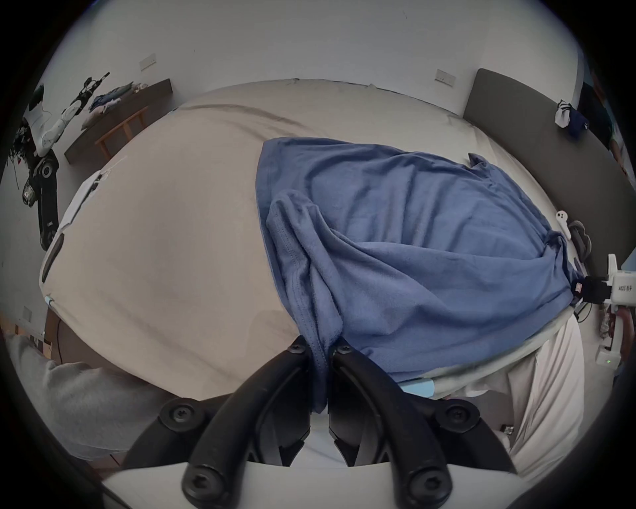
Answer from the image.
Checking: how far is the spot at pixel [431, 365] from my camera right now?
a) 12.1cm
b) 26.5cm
a
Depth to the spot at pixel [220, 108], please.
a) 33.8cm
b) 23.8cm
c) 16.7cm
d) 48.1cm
d
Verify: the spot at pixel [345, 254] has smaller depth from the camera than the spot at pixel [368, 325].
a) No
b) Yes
a
